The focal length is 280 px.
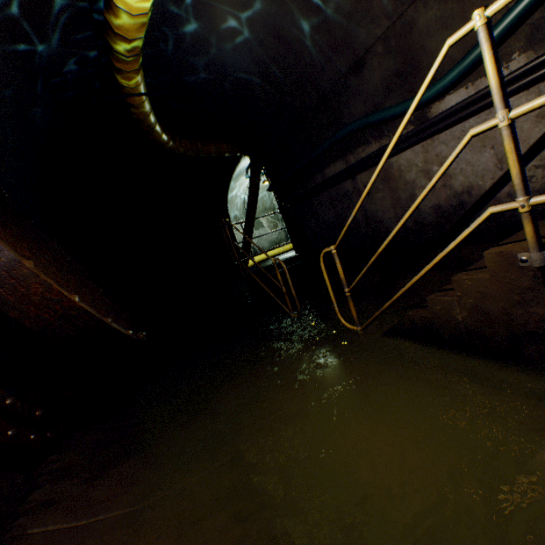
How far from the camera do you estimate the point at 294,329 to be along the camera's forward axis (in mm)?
4618

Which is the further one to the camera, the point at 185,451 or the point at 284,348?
the point at 284,348

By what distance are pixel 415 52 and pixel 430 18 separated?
27 cm

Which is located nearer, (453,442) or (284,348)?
(453,442)

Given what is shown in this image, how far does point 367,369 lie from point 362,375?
9 centimetres

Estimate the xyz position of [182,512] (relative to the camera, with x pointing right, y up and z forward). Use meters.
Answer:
(-0.53, -1.44, 1.68)

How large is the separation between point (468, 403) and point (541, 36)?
285 cm

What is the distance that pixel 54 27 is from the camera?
338 centimetres

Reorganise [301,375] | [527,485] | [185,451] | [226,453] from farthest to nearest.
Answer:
[301,375]
[185,451]
[226,453]
[527,485]

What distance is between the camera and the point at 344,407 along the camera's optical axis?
234cm

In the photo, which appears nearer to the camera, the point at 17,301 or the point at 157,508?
the point at 17,301

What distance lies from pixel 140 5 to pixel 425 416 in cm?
422

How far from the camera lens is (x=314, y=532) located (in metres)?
1.47

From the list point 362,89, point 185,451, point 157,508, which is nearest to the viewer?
point 157,508

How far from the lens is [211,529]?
1.53 metres

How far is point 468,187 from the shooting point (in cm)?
299

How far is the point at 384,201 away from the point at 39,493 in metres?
4.50

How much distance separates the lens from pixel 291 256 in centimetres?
640

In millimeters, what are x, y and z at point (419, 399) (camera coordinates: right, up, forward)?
(1119, -971, 2128)

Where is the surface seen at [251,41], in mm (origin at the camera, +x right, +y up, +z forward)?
(-301, 3346, 4075)

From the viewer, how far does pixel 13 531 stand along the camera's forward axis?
156 cm

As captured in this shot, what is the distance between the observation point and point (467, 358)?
7.01ft

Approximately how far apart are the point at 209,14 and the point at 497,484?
18.2 feet
